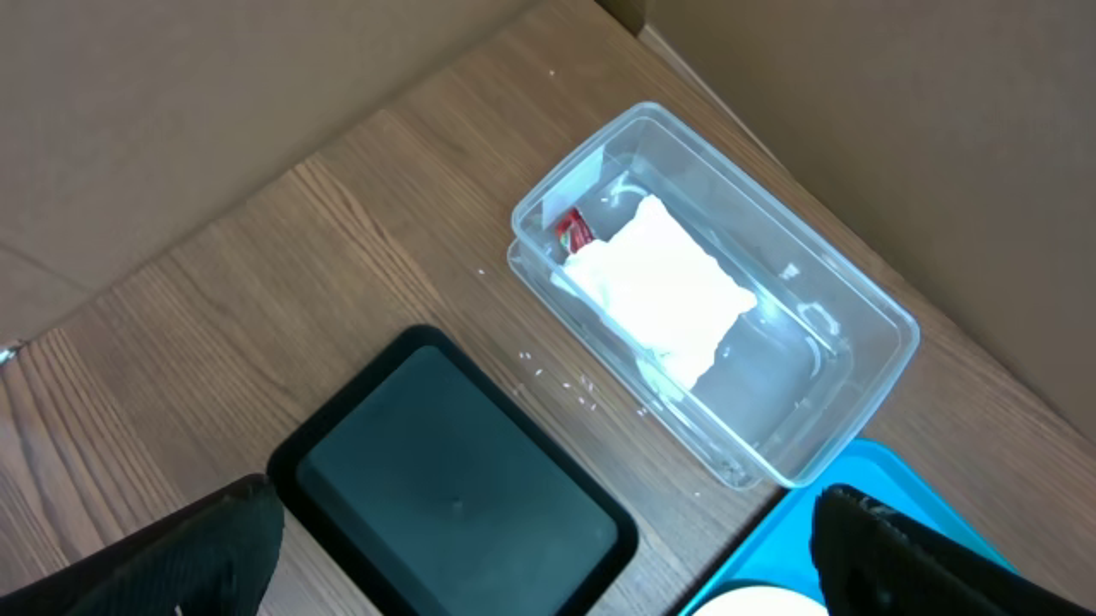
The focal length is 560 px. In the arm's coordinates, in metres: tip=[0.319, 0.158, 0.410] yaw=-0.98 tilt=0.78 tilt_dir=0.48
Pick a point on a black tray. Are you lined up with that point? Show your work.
Black tray: pixel (444, 497)
Going straight down, the gripper lands at: (499, 496)
Error right in the image ≈ -0.047 m
Error up in the image ≈ -0.001 m
Image right, in the arm's axes = (cos(yaw), sin(yaw)) = (cos(-0.98), sin(-0.98)) = (0.557, -0.830)
Image up, in the arm's axes = (-sin(yaw), cos(yaw)) = (0.830, 0.557)
Move = error right * image right + error up * image up = -0.047 * (0.557, -0.830) + (-0.001) * (0.830, 0.557) = (-0.027, 0.038) m
Goal = tip + move = (0.319, 0.158) + (-0.027, 0.038) = (0.292, 0.196) m
Length of the move = sqrt((-0.027)^2 + 0.038^2) = 0.047 m
Lined up (within 0.02 m)? 0.047 >= 0.02, so no
